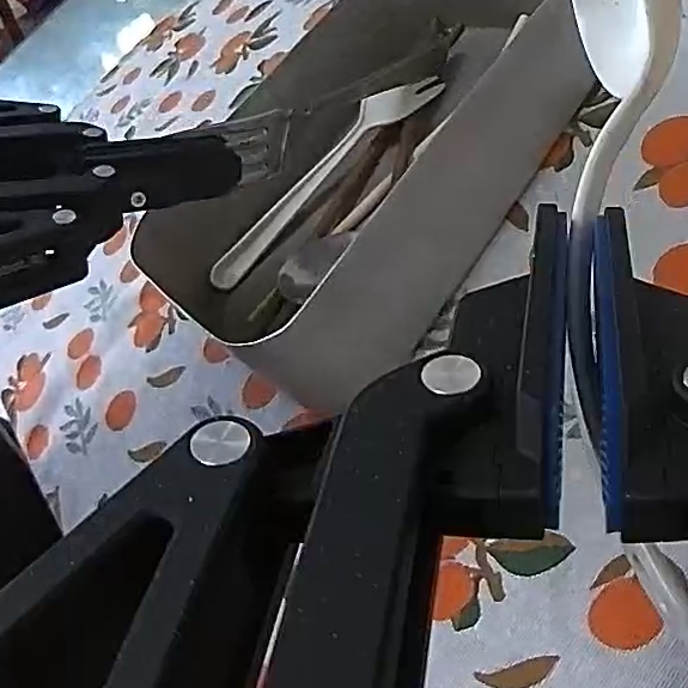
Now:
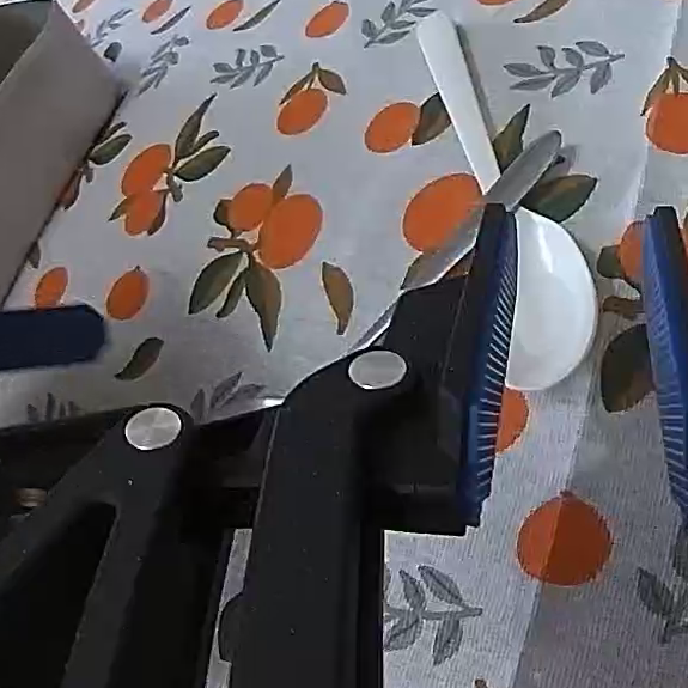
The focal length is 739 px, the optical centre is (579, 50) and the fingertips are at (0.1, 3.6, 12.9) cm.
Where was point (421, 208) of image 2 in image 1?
out of view
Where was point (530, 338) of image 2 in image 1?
out of view
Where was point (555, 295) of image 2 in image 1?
out of view
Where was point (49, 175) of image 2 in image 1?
[537, 133]
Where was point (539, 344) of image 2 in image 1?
out of view
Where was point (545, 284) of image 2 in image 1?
out of view
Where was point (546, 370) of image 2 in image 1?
out of view
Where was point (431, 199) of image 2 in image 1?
out of view
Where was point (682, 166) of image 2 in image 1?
out of view
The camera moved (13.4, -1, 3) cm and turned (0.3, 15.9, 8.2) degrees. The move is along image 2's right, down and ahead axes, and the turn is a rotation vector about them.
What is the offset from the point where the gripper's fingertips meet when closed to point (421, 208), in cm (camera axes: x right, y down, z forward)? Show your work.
In image 1: out of view, so can't triangulate
Depth by eye ~ 20.9 cm
Right of the camera ~ -4.6 cm
Down from the camera ~ 4.6 cm
Offset = (right, down, depth) - fingertips = (-4.6, 4.6, 20.9) - (0.1, 3.6, 12.9) = (-4.7, 1.0, 8.0) cm
Would closing now pinch that exact spot? no
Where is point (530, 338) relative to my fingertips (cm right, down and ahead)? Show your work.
In image 1: out of view, so can't triangulate
Depth by eye ~ 16.2 cm
Right of the camera ~ -1.1 cm
Down from the camera ~ 6.7 cm
Offset = (right, down, depth) - fingertips = (-1.1, 6.7, 16.2) - (0.1, 3.6, 12.9) = (-1.2, 3.1, 3.3) cm
Would closing now pinch that exact spot? no
